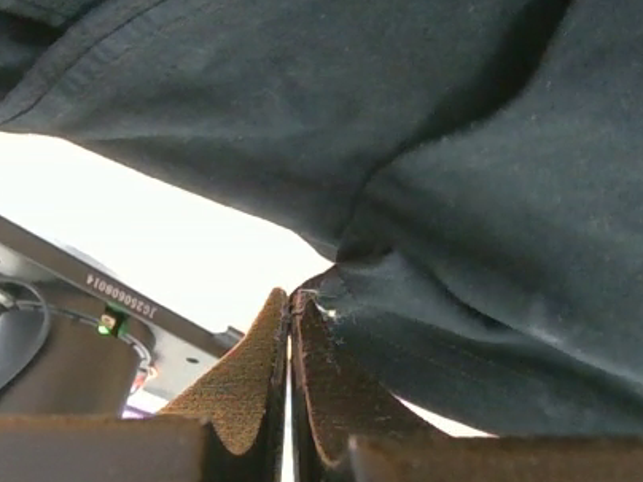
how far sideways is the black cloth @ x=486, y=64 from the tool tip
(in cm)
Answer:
right by 4.2 cm
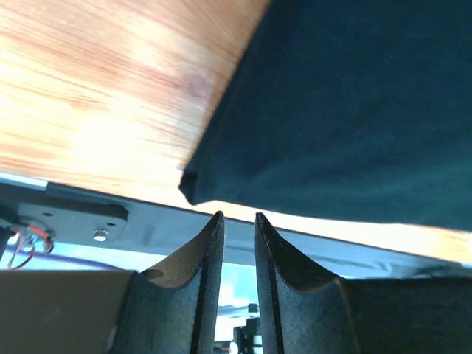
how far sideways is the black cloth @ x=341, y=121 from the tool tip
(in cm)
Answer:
right by 4.0 cm
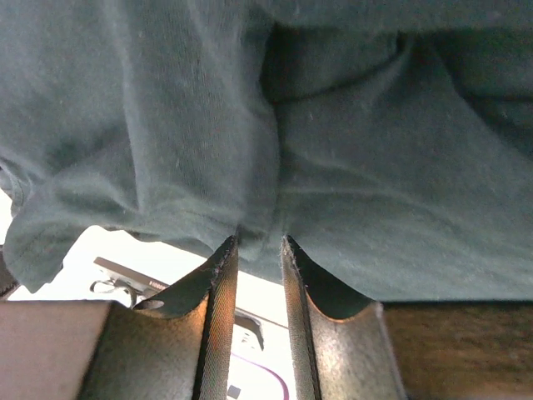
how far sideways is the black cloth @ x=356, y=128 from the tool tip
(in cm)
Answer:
right by 2.4 cm
